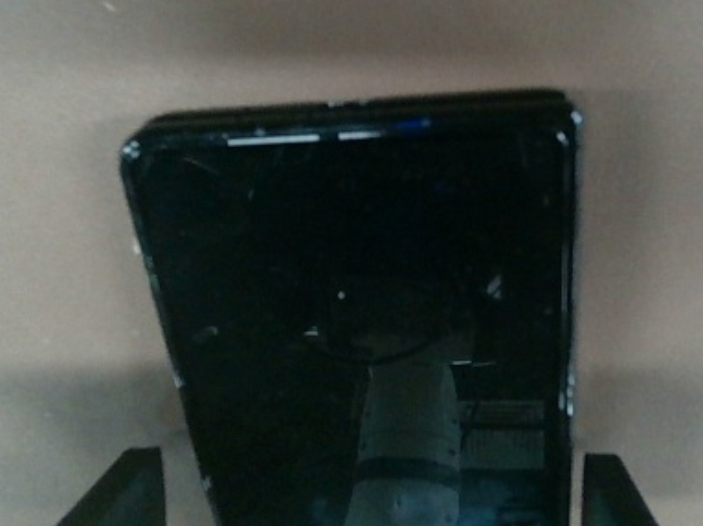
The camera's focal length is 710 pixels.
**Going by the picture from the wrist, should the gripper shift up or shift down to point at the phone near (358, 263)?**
Up.

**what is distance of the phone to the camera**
4.6 in.

